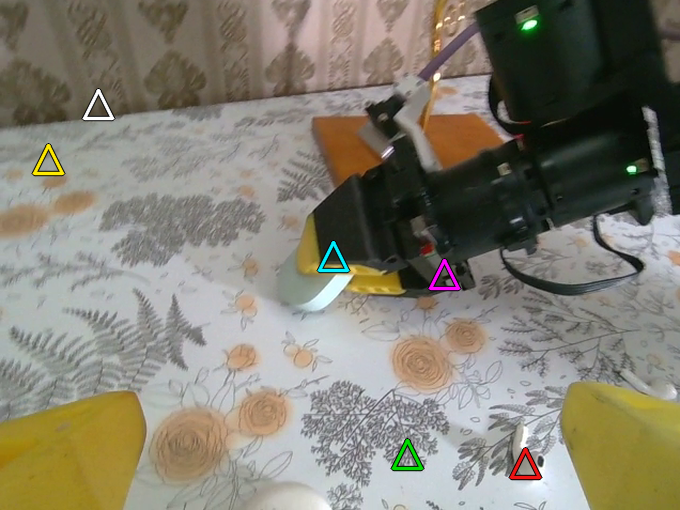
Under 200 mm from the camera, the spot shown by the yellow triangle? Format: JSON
{"answer": false}
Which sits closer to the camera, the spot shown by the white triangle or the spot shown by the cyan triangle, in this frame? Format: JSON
{"answer": "spot shown by the cyan triangle"}
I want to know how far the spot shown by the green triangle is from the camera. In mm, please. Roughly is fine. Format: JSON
{"answer_mm": 231}
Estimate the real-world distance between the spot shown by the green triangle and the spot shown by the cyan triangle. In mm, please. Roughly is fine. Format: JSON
{"answer_mm": 119}
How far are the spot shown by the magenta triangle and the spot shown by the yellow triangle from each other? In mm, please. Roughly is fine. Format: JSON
{"answer_mm": 378}
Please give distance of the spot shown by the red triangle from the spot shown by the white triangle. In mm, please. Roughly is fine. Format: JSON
{"answer_mm": 518}
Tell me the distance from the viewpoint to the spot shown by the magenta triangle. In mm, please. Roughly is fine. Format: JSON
{"answer_mm": 250}
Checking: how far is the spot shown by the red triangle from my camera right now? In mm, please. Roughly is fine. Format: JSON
{"answer_mm": 226}
